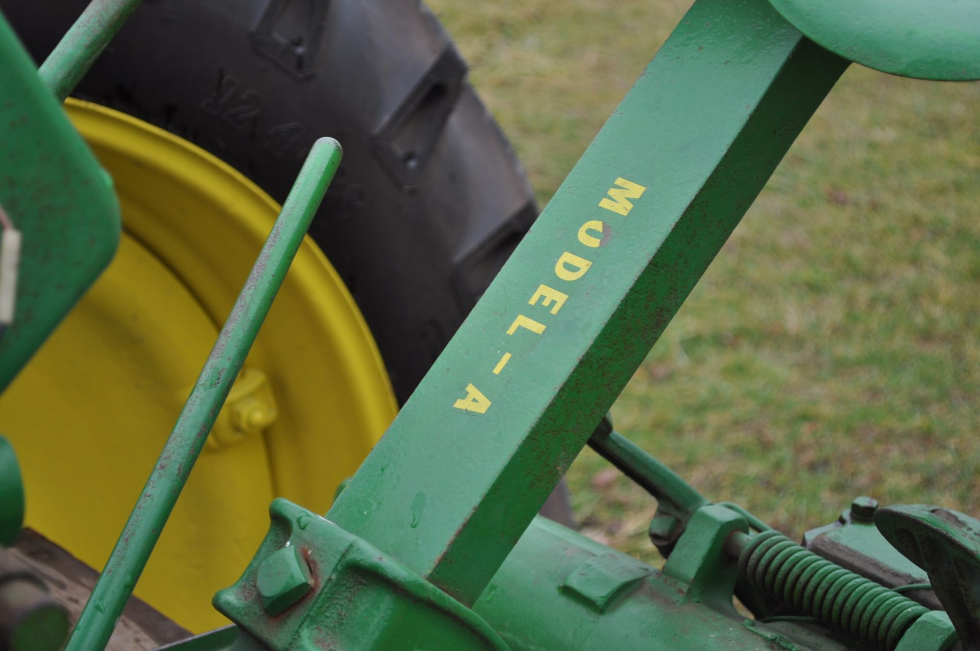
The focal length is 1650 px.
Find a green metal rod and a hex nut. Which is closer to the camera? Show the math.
Green metal rod: pixel (648, 473), depth ≈ 114.5 cm
Hex nut: pixel (282, 580), depth ≈ 89.7 cm
Comparison: 89.7 < 114.5
Answer: hex nut
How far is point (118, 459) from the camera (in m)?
1.306
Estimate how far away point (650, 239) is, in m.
0.978
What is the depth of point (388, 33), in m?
1.253
